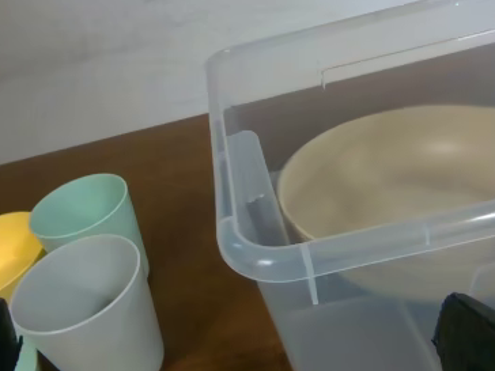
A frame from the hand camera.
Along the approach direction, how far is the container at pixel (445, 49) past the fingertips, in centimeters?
~32.2 cm

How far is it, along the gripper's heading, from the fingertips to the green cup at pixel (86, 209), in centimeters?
~23.7 cm

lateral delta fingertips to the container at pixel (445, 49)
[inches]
Right by 7.4 in

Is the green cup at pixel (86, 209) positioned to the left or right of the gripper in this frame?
Left

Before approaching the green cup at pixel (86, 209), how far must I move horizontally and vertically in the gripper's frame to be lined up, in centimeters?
Left by 11.9 cm / down by 12.1 cm

